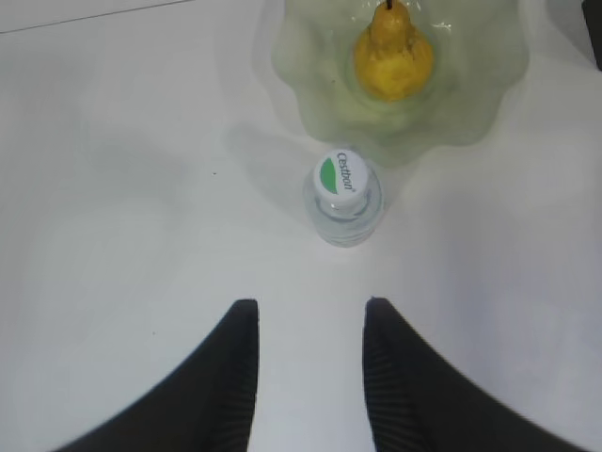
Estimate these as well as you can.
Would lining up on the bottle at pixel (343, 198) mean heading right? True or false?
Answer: True
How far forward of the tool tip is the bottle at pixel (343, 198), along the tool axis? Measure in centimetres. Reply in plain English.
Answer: The approach-axis offset between the TCP and the bottle at pixel (343, 198) is 14.6 cm.
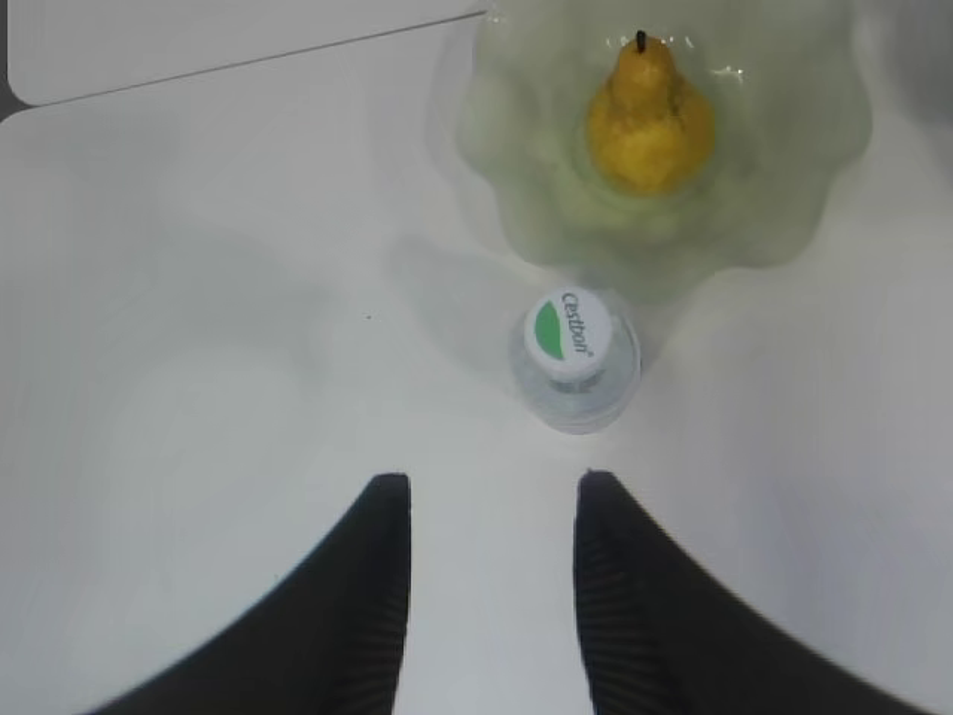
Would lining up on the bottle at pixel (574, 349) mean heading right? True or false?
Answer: True
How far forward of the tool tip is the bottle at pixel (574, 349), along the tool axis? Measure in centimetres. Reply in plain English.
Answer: The approach-axis offset between the TCP and the bottle at pixel (574, 349) is 13.7 cm.
